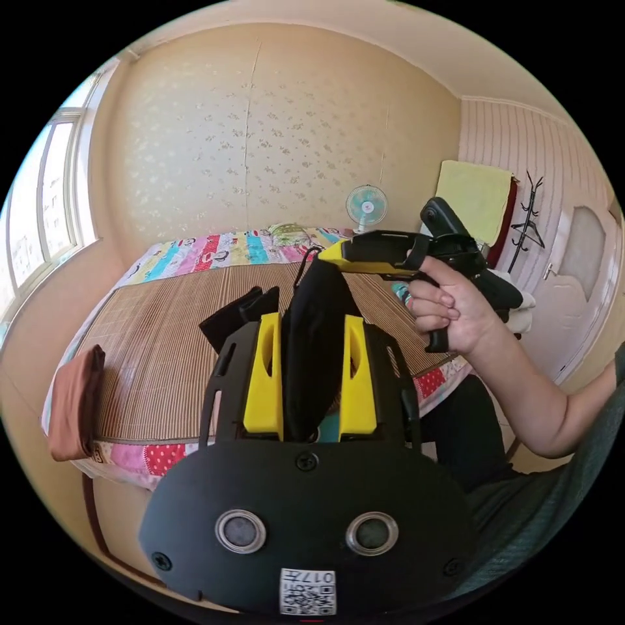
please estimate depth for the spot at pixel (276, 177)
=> 5.0 ft.
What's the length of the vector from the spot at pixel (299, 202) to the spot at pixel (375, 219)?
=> 2.7 ft.
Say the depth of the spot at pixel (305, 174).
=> 5.1 ft.
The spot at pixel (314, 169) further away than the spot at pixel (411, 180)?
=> No.
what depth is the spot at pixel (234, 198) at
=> 5.0 ft.
